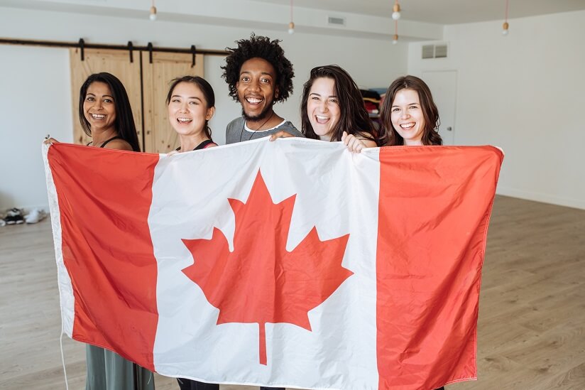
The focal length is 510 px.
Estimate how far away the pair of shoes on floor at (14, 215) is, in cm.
601.2
